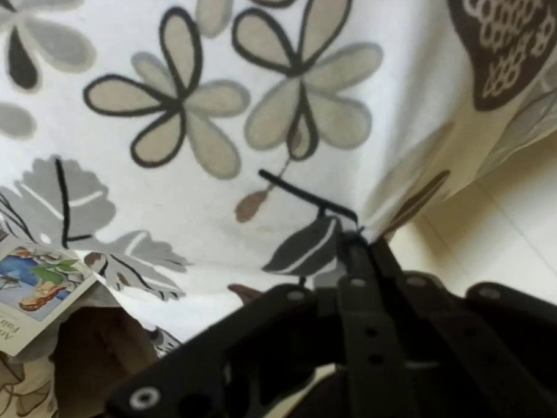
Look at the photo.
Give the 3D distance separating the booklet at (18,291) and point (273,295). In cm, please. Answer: I'd say 62.8 cm.
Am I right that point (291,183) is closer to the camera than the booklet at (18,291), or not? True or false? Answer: true
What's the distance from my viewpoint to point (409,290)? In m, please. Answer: Its depth is about 0.122 m.
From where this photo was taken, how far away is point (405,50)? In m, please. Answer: Estimated at 0.125 m.
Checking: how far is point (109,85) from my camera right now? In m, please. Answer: Estimated at 0.140 m.
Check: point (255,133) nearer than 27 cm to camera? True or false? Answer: true
